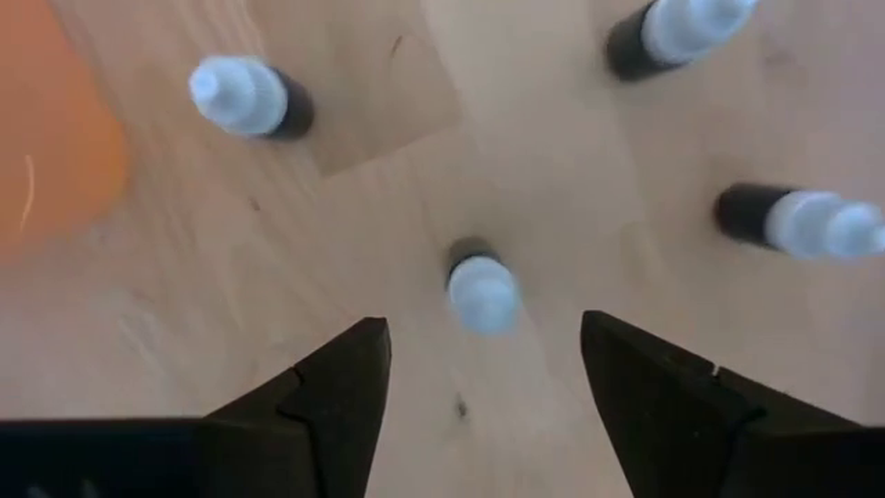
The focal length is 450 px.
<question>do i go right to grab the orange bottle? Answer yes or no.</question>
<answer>No.</answer>
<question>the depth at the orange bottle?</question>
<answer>Roughly 130 mm from the viewpoint.</answer>
